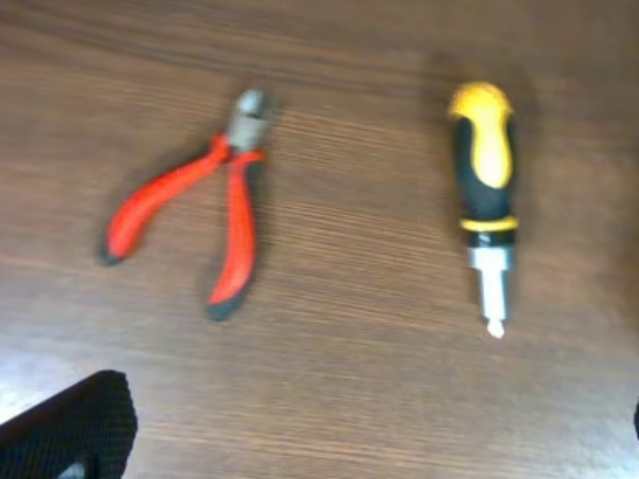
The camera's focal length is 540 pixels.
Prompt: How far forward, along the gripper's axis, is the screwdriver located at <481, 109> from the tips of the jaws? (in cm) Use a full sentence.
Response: Along the tool axis, the screwdriver located at <481, 109> sits beyond the tool tip by 16.3 cm.

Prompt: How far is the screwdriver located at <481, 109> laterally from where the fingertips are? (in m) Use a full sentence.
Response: The lateral shift required before the jaws line up with the screwdriver located at <481, 109> is 0.041 m to the right.

